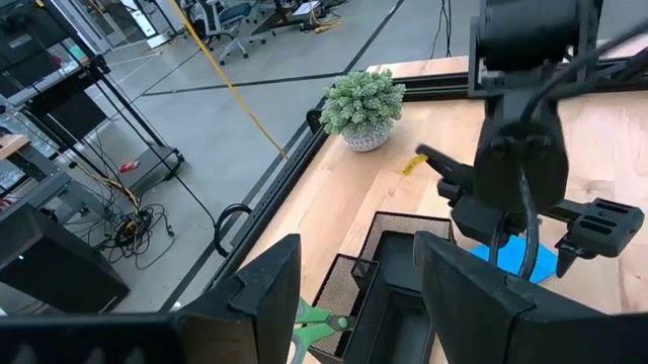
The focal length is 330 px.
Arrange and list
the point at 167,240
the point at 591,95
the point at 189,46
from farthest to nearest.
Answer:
the point at 189,46 > the point at 167,240 > the point at 591,95

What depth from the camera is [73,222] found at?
106.77 inches

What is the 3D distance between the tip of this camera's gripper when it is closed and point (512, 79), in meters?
0.216

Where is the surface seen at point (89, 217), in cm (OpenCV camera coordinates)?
(-196.2, 26.9, 268.7)

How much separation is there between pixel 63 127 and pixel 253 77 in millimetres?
2015

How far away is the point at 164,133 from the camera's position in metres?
3.476

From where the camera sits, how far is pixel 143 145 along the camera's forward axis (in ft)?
10.445

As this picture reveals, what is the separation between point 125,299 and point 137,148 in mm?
1791

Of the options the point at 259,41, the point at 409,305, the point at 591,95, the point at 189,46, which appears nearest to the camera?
the point at 409,305

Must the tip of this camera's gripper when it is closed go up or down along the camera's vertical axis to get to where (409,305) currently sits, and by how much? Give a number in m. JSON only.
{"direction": "down", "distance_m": 0.123}

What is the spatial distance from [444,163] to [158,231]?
7.581ft

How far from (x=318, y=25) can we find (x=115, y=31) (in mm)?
3789

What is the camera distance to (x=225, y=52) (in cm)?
475.9

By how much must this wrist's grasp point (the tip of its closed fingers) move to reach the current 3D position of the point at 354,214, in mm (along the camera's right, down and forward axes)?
(37, 30, 434)

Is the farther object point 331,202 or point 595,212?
point 331,202

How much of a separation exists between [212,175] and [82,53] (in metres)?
1.119

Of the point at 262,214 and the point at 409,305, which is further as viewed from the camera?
the point at 262,214

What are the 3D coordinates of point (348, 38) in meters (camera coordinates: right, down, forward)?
(0.243, -1.612, 3.592)

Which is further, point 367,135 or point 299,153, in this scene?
point 299,153

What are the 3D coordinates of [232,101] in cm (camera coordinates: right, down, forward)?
(-100.2, -89.1, 347.7)

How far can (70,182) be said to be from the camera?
230.9cm

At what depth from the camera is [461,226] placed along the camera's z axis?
1.034 ft

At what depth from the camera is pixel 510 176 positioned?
22.1cm

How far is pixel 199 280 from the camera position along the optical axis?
5.842ft

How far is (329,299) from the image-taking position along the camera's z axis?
1.161ft

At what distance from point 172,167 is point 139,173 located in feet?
0.859

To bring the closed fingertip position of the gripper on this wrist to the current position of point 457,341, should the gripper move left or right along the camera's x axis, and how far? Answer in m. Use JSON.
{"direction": "right", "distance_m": 0.021}
